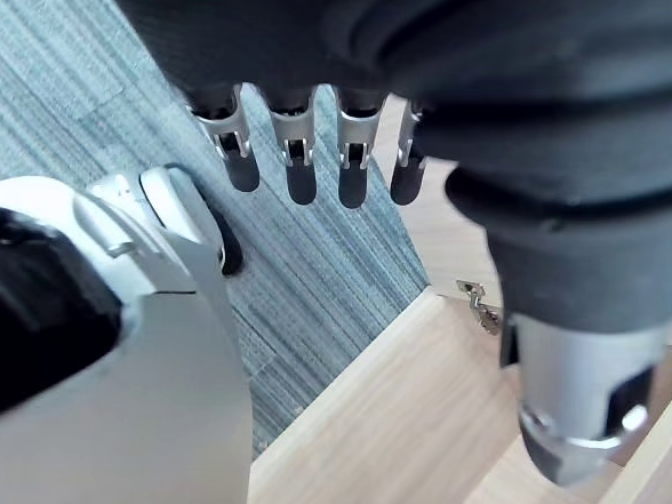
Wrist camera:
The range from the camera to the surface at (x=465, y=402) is 67.1 cm.
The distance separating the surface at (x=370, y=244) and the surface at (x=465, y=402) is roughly 36.6 cm.
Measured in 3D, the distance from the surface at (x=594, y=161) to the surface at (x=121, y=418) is 11.5 cm.
